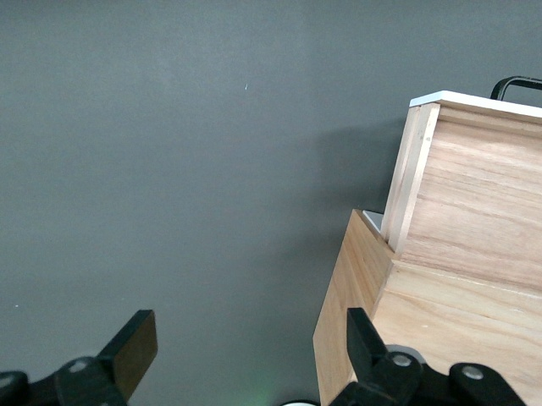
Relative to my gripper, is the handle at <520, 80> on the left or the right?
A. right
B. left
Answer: A.
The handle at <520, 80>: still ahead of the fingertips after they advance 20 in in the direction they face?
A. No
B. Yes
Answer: A.
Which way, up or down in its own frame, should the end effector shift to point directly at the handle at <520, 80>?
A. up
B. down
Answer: A.
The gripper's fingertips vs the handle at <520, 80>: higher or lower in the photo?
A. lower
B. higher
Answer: A.
